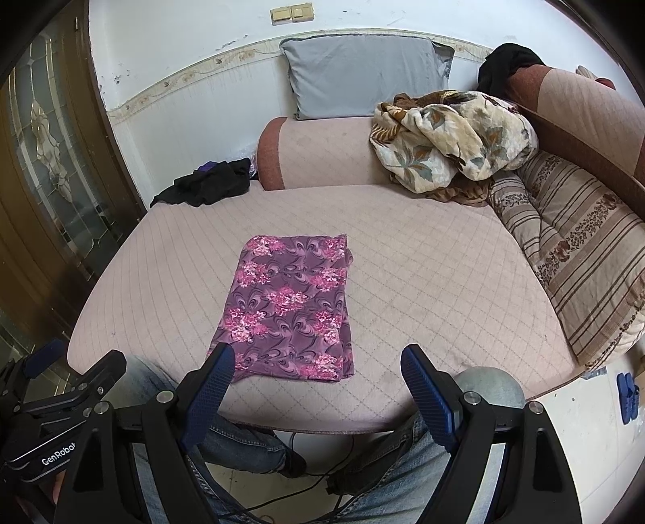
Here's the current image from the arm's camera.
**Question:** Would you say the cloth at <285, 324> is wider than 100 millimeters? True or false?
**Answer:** true

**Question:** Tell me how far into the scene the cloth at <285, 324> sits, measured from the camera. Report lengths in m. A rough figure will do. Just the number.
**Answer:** 0.38

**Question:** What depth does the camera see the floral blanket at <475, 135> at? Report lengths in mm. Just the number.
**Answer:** 471

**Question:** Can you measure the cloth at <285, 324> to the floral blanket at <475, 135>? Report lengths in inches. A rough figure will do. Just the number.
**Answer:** 26

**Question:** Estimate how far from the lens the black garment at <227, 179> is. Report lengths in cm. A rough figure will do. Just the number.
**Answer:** 75

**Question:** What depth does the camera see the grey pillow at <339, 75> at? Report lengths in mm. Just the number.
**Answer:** 661

